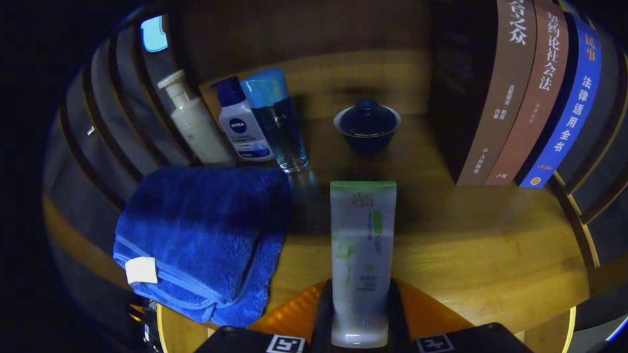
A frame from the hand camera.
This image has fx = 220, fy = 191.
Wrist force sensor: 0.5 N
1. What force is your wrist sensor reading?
0.5 N
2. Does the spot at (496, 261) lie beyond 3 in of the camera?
Yep.
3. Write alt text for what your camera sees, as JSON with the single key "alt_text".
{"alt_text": "A white and green tube in front of a gripper on a wooden surface, with a folded blue towel, toiletry bottles, a dark lidded bowl and upright books around it."}
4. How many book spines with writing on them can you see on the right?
There are three book spines with writing on them.
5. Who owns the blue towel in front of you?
Can't tell from the photo.
